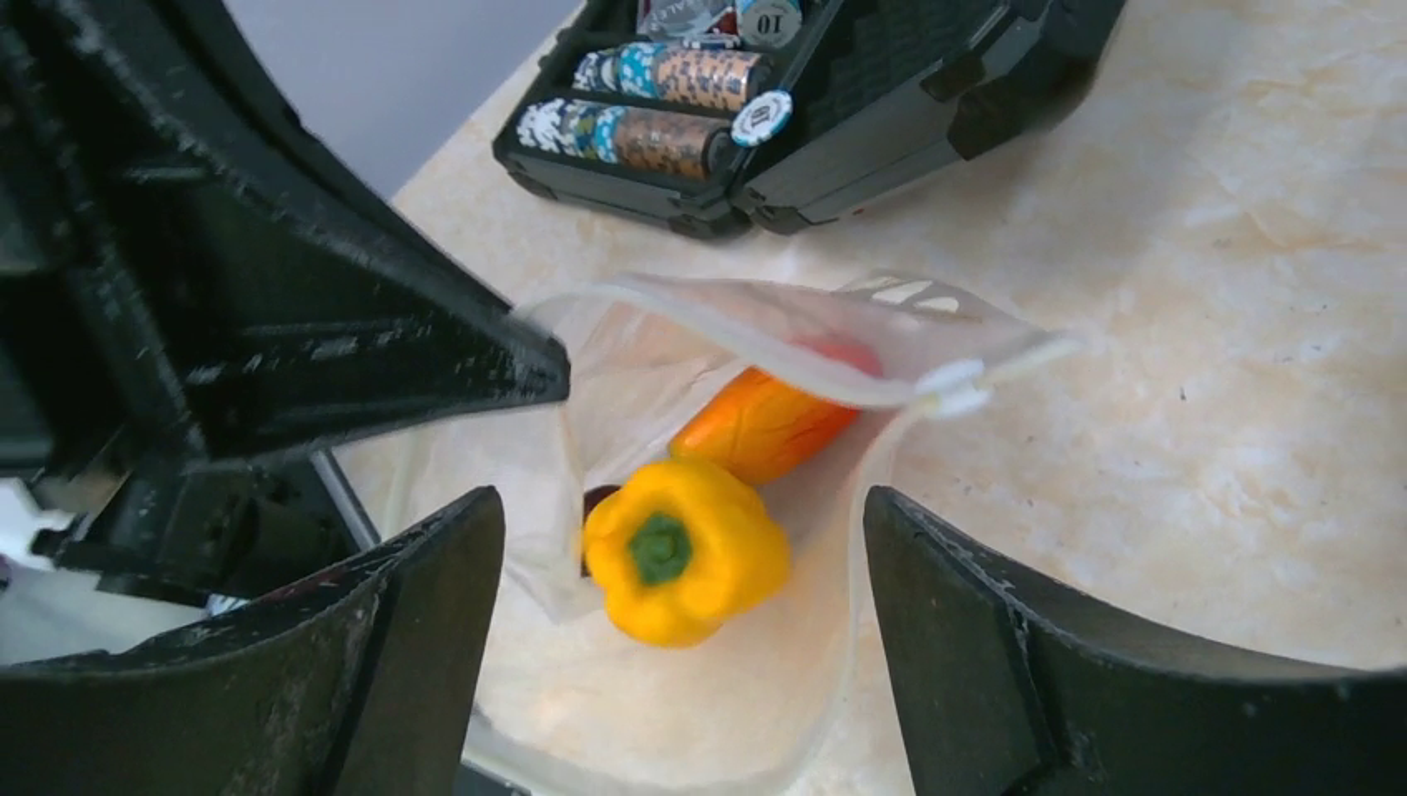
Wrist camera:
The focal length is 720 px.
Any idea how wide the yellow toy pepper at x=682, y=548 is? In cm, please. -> approx. 7.1 centimetres
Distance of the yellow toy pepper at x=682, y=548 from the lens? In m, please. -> approx. 0.270 metres
